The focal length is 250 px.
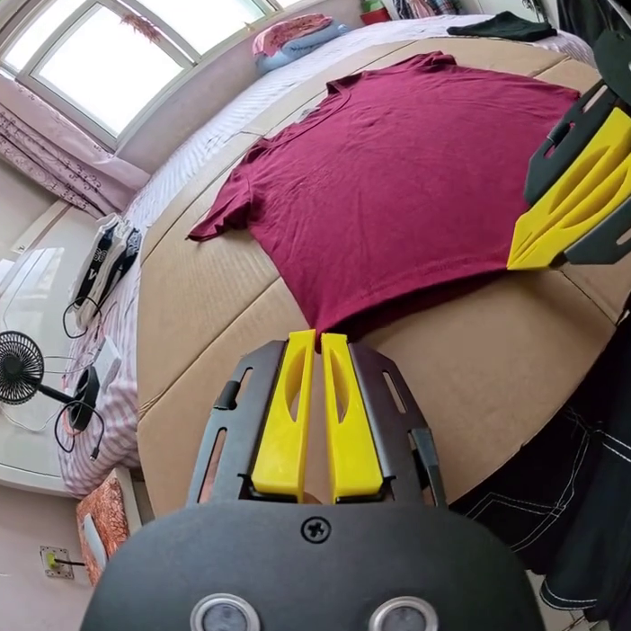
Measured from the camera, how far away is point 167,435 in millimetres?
333

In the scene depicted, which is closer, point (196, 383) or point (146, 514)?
point (196, 383)

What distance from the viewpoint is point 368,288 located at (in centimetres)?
26.6

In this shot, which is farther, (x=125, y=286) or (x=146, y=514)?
(x=125, y=286)

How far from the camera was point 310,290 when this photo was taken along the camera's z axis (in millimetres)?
301

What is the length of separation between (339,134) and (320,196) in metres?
0.202

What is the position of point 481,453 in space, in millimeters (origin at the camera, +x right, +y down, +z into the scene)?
(138, 110, 162)

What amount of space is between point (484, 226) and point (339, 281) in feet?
0.573

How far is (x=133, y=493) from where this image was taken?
480 mm

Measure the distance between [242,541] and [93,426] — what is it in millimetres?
850

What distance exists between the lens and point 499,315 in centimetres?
20.0

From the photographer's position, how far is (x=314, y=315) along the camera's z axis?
0.936 feet

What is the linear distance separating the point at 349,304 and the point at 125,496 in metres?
0.759

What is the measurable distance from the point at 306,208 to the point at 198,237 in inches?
12.39

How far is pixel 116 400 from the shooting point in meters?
0.501

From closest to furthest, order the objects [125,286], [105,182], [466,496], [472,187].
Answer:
1. [466,496]
2. [472,187]
3. [125,286]
4. [105,182]

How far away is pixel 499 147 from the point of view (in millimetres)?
254

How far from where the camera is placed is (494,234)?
8.69 inches

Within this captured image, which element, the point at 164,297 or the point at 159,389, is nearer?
the point at 159,389

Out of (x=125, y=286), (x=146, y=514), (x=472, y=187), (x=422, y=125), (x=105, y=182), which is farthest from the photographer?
(x=105, y=182)

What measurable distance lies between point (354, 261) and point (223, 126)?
1.738 m

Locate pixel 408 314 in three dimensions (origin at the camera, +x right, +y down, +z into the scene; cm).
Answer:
(9.3, -0.2, 24.4)

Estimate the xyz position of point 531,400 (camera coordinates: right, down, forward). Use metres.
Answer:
(0.181, 0.066, 0.157)
